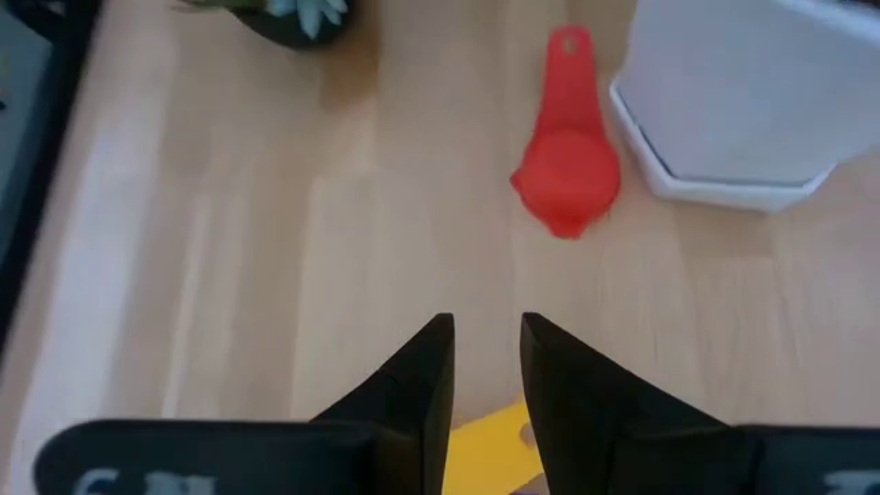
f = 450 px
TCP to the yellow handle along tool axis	5.8 cm
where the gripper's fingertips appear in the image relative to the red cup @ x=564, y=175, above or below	below
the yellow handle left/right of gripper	right
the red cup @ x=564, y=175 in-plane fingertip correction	5.7 cm to the right / 1.1 cm up
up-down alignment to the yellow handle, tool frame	8.9 cm down
